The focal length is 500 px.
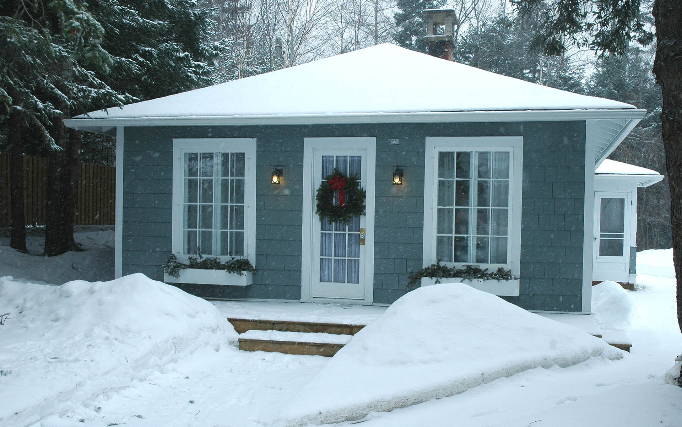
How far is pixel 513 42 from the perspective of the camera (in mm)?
19859

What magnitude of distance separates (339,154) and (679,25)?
3932 mm

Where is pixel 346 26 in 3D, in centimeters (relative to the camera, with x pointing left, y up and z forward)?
(-20, 696, 1878)

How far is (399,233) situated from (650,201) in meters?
17.0

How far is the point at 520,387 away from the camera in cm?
355

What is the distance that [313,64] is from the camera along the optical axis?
823cm

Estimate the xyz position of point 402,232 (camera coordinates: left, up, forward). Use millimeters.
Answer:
(-772, -237, 6281)

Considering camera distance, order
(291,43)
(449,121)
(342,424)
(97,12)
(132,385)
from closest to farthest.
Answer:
(342,424), (132,385), (449,121), (97,12), (291,43)

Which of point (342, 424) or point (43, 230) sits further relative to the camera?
point (43, 230)

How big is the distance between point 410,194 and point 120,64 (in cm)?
645

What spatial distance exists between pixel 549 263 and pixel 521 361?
2532mm

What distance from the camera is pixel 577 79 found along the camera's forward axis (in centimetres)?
1995

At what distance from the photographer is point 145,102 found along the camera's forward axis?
719 cm

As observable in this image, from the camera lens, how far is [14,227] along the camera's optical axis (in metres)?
9.56

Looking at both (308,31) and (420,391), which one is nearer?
(420,391)

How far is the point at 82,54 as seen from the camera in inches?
176

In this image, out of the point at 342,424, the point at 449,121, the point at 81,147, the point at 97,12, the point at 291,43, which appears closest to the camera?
the point at 342,424

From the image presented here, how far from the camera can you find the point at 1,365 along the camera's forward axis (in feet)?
12.5

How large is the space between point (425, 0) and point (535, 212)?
1562 cm

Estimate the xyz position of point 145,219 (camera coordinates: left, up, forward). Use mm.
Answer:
(2656, -79, 6840)

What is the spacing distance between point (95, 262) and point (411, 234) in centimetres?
653

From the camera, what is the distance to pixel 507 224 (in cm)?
608

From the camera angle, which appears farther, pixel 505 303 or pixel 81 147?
pixel 81 147
